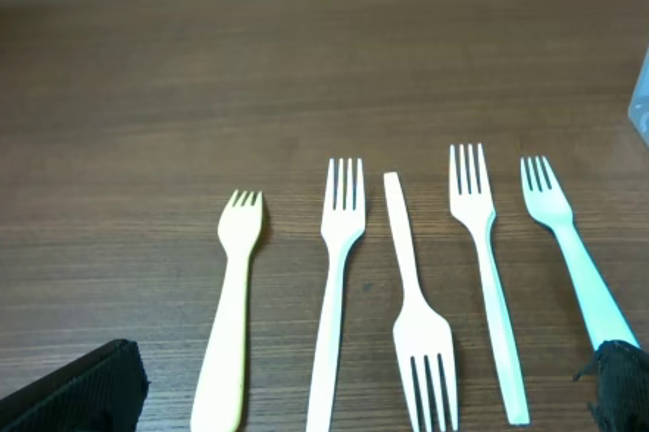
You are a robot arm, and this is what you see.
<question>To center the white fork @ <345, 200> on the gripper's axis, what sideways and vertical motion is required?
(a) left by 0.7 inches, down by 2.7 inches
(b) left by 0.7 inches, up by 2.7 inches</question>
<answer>(a)</answer>
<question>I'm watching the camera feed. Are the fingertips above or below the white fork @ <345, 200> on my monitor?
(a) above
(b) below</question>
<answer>(b)</answer>
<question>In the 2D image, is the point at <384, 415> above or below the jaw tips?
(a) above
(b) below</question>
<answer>(b)</answer>
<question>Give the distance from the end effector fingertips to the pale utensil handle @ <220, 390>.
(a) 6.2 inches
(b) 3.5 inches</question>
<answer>(a)</answer>
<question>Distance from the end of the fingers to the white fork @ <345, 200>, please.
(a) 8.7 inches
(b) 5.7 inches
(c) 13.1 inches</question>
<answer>(a)</answer>
